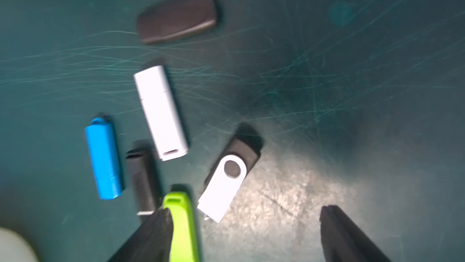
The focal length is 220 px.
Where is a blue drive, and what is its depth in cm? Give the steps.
Location: (100, 137)
Endpoints: (91, 160), (117, 156)
Size in the image = √((117 − 91)² + (160 − 156)²) = 26 px
Actual size ≈ 1.9 cm
Distance from the camera = focal length × actual size ÷ size in the image = 220 × 1.9 ÷ 26 = 16.1 cm
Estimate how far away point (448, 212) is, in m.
0.118
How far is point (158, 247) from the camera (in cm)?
8.4
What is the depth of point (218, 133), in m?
0.144
